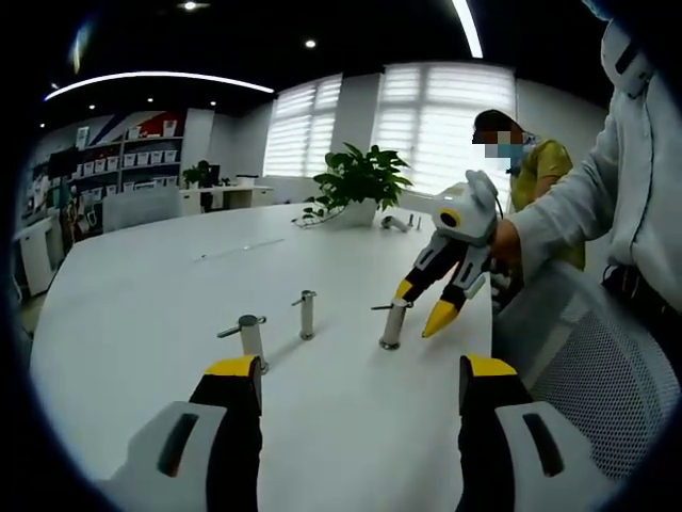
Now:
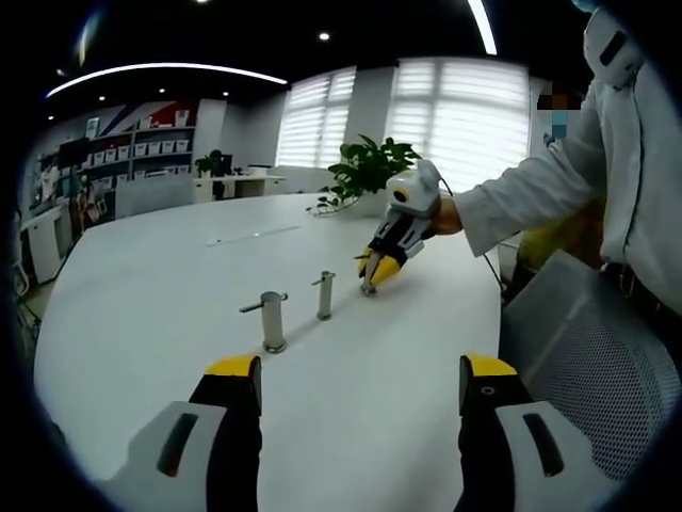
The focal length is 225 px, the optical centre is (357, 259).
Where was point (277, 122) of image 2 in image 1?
[264, 131]
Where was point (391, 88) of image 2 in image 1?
[377, 94]
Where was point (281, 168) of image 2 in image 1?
[268, 177]
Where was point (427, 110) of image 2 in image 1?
[414, 116]
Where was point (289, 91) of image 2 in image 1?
[276, 99]
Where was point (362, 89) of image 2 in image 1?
[348, 96]
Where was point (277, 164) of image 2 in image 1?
[264, 174]
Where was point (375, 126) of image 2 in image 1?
[361, 133]
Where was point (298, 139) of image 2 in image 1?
[285, 148]
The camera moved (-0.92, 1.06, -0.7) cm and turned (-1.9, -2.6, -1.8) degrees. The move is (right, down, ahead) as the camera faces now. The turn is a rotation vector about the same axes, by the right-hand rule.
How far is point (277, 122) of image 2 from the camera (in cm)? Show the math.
In image 1: (264, 131)
Lens distortion: too large to triangulate
Depth ≈ 367.7 cm
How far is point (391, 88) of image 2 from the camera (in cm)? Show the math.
In image 1: (377, 94)
Lens distortion: too large to triangulate
Depth ≈ 225.6 cm
